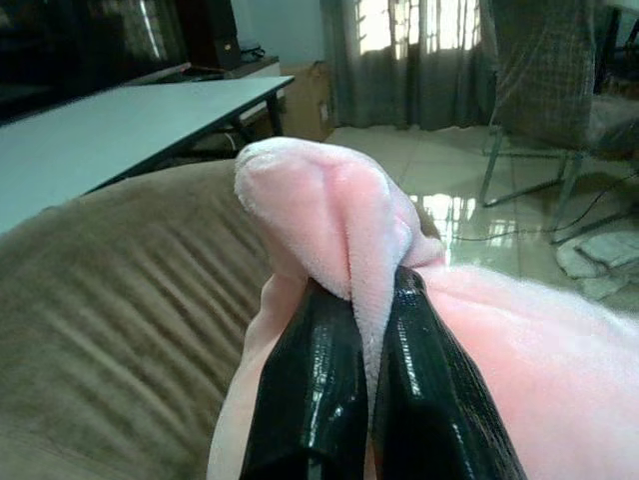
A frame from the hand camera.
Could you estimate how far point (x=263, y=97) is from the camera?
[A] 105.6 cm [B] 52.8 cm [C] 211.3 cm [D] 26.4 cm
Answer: A
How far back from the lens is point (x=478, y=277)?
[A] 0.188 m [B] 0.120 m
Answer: B
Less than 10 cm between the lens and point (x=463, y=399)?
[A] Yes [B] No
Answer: A
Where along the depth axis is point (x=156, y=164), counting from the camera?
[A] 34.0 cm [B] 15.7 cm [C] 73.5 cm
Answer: C
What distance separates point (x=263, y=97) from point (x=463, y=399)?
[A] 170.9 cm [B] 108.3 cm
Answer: B
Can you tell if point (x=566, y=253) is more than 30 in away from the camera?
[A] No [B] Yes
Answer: B
